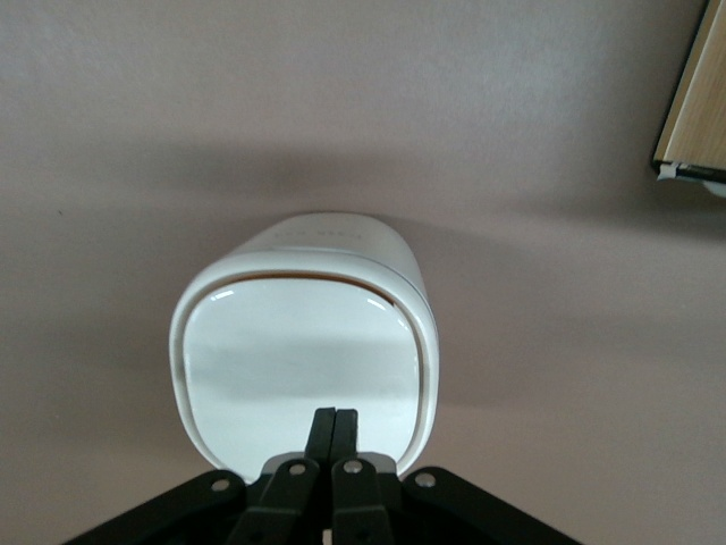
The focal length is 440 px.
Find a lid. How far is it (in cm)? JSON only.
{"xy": [276, 349], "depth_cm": 20.2}
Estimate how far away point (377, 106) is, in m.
0.296
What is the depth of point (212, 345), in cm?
20.5
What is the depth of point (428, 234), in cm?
32.2
